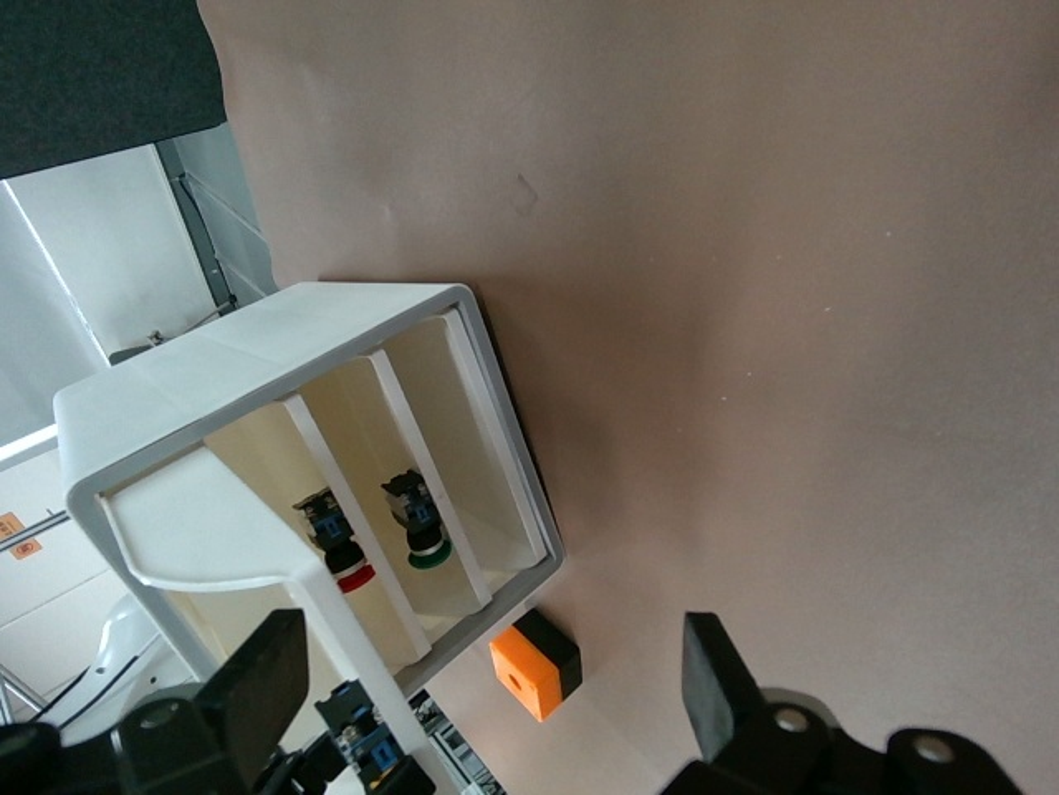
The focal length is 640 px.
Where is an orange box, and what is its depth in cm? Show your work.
Pixel: (535, 658)
Endpoints: (506, 630), (567, 695)
Size in pixels = √((567 − 506)² + (695 − 630)²) = 89 px
Real size ≈ 9.4 cm
Depth = focal length × real size / size in pixels = 640 × 9.4 / 89 = 67.6 cm
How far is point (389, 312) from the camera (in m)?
0.461
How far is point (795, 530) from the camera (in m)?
0.359
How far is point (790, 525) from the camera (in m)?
0.359
